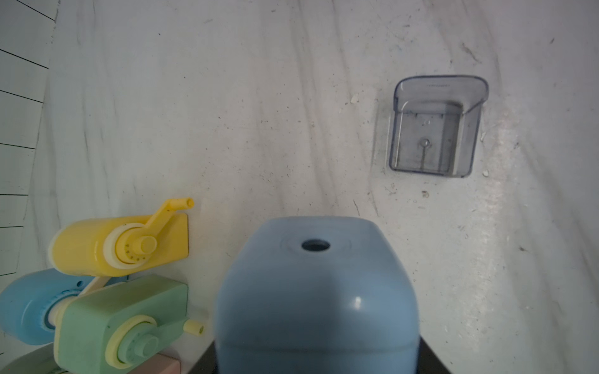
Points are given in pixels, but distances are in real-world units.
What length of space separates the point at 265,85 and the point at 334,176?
0.112m

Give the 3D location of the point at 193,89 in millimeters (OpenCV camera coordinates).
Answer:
(-120, -104, 249)

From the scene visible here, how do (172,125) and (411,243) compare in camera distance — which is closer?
(411,243)

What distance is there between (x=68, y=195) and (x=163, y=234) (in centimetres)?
22.6

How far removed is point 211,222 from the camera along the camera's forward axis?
0.230m

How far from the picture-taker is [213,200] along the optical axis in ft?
0.757

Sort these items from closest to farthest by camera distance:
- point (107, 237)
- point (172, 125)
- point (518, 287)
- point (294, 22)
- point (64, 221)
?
point (518, 287)
point (107, 237)
point (294, 22)
point (172, 125)
point (64, 221)

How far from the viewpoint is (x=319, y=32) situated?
199 millimetres

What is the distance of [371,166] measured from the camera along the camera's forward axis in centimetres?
17.7

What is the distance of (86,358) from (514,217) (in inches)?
12.91

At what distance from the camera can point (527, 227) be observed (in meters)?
0.139

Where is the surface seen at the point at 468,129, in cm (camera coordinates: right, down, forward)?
(12.6, -4.0, 15.4)

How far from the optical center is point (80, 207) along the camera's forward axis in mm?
307

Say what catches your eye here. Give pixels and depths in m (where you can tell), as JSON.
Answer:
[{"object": "tray", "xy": [435, 127], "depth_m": 0.161}, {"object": "blue pencil sharpener", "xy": [317, 292]}]

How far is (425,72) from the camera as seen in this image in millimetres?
166

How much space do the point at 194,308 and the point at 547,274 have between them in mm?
301

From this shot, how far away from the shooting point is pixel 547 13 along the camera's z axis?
14.0 centimetres

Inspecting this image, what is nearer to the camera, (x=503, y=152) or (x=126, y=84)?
(x=503, y=152)
